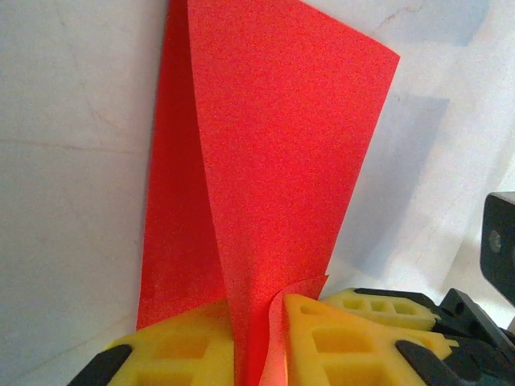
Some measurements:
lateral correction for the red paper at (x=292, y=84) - right 0.8 centimetres
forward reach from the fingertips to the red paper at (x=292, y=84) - 2.6 centimetres
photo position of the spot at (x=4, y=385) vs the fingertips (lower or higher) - lower
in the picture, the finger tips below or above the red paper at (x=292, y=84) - below
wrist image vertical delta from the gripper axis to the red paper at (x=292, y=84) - up 6.0 centimetres
